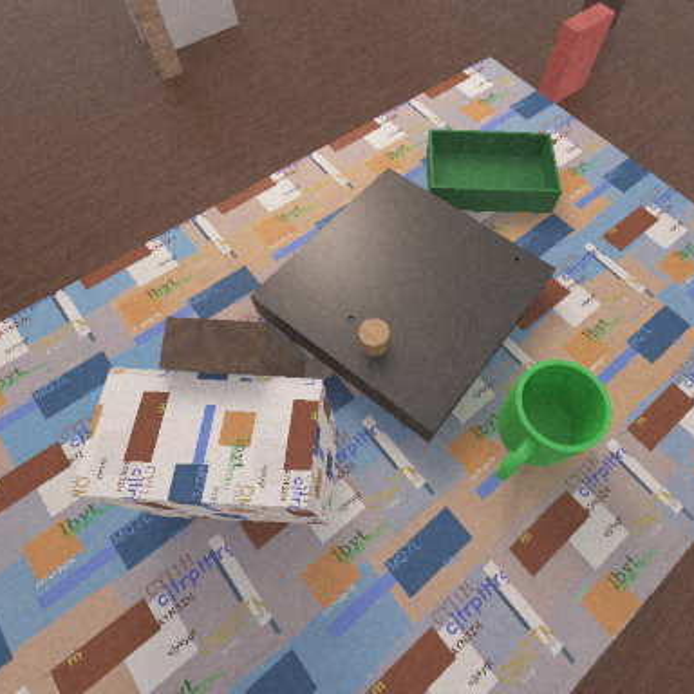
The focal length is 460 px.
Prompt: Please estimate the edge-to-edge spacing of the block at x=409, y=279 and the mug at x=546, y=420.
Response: 0.032 m.

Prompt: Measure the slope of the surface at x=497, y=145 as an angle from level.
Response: 88 degrees.

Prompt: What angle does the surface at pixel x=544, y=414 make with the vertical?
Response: 90 degrees.

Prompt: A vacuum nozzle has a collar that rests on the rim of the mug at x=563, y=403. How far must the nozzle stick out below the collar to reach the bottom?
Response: 0.065 m.

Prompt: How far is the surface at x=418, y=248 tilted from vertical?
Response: 90 degrees.

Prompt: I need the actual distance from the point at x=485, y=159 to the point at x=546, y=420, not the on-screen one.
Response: 0.328 m.

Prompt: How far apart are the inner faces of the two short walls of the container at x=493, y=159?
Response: 0.137 m.

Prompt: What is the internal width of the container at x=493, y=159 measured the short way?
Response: 0.084 m.

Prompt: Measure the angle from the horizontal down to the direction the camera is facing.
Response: 65 degrees.

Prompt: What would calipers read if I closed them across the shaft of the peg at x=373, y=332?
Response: 0.026 m.

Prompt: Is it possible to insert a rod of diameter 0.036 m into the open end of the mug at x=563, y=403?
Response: Yes.

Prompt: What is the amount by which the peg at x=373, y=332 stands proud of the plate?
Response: 0.021 m.

